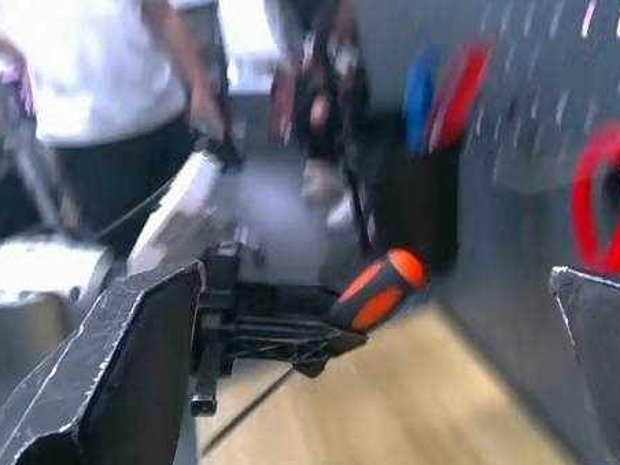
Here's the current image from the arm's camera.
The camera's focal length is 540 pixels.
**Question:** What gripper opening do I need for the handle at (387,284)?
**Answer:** 3 centimetres

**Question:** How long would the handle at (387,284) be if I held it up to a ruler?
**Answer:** 6 centimetres

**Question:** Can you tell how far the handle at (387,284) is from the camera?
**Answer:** 29 centimetres

